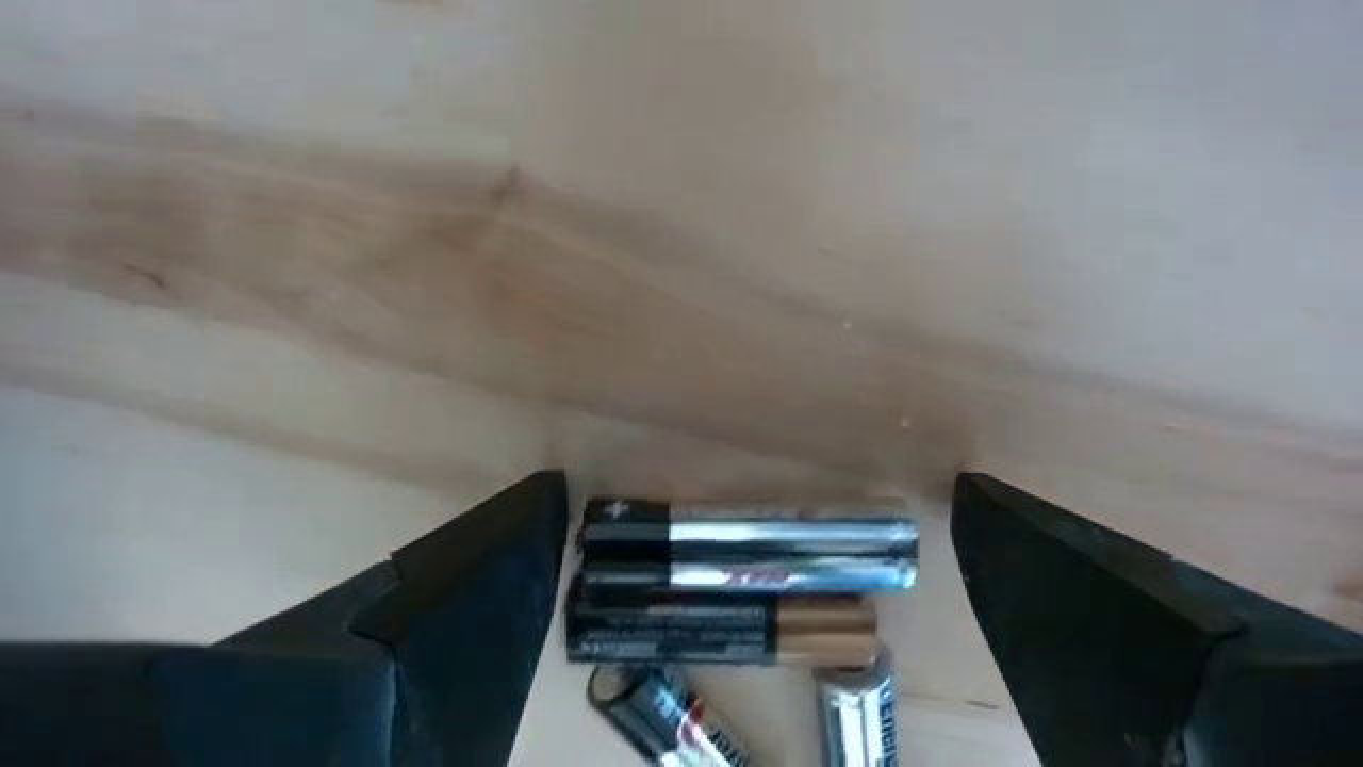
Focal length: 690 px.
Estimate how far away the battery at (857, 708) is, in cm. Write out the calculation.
Physical size ≈ 1.3 cm
Endpoints: (818, 713), (892, 705)
Size in the image = √((892 − 818)² + (713 − 705)²) = 74 px
Depth = focal length × physical size / size in the image = 690 × 1.3 / 74 = 12.1 cm
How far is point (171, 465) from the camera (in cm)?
10.2
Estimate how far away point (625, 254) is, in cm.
9.2
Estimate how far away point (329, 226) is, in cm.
8.9
